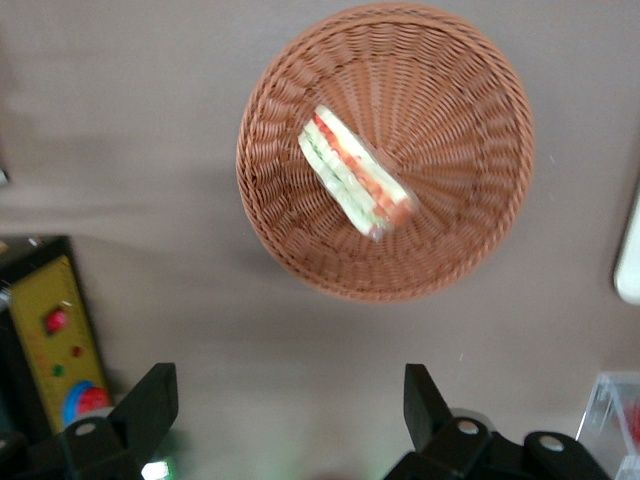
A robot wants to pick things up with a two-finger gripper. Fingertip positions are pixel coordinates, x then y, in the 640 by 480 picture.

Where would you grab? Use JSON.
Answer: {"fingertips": [[331, 222], [410, 162]]}

